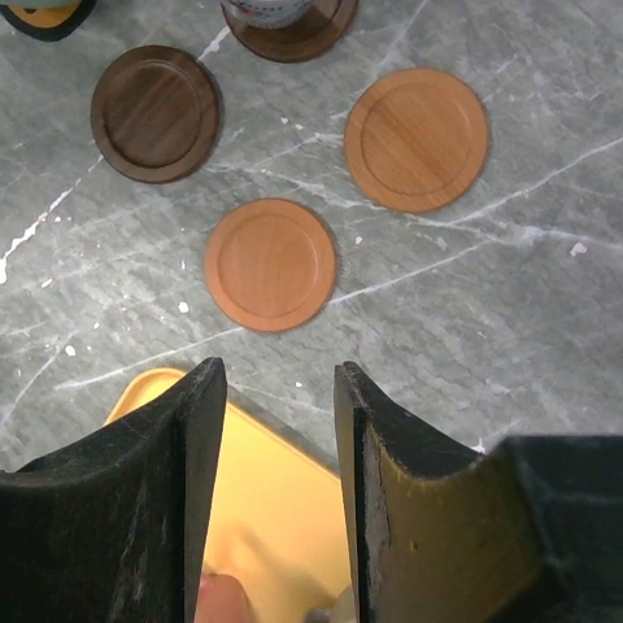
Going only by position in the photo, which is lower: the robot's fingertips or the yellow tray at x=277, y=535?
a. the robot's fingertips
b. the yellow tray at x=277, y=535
b
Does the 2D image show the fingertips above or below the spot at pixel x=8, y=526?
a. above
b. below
a
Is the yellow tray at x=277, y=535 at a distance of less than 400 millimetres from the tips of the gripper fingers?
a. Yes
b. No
a
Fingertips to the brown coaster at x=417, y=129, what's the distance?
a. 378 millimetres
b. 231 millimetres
b
